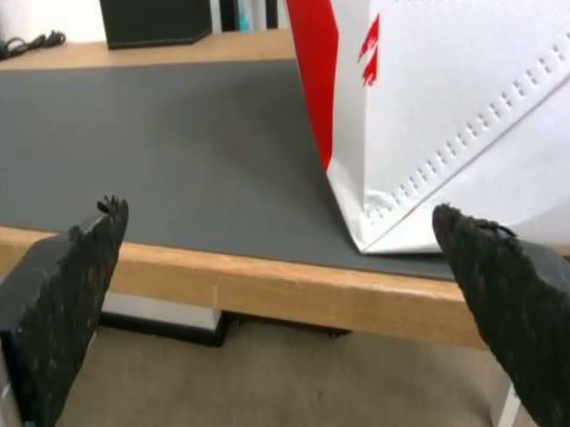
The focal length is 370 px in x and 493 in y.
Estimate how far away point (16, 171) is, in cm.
33.8
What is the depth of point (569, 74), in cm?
16.6
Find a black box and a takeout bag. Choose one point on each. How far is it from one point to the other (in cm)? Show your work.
Black box: pixel (166, 10), depth ≈ 73.1 cm
Takeout bag: pixel (452, 61), depth ≈ 17.9 cm
Gap across the image ≈ 36.1 cm
Depth gap = 73.1 − 17.9 = 55.2 cm
Straight-line distance = √(gap across the image² + depth gap²) = √(36.1² + 55.2²) = 66.0 cm
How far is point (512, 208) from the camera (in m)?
0.190
